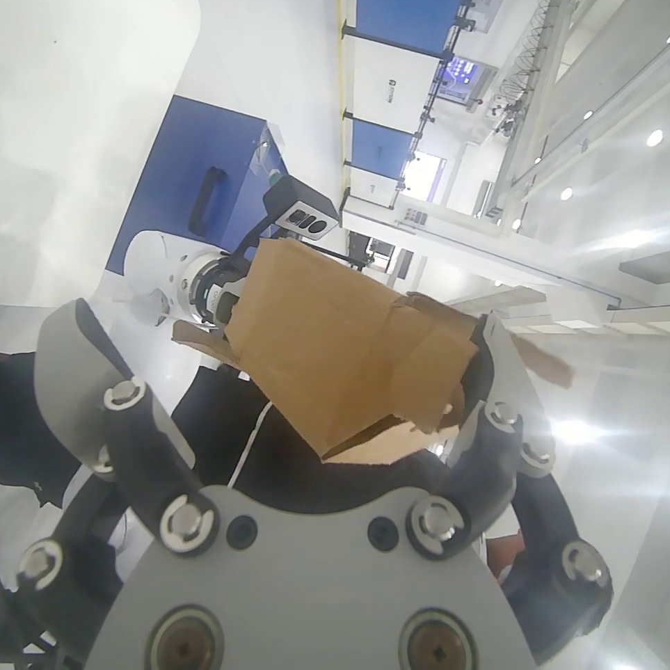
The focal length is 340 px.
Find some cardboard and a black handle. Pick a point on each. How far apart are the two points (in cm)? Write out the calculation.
Cardboard: at (360, 362), depth ≈ 13.4 cm
Black handle: at (214, 176), depth ≈ 66.1 cm
Offset in the image plane ≈ 35.3 cm
Depth offset = 66.1 - 13.4 = 52.7 cm
Distance = √(offset in the image plane² + depth offset²) = √(35.3² + 52.7²) = 63.4 cm
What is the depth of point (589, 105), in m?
4.541
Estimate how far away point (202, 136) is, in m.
0.672
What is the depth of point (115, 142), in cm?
52.7
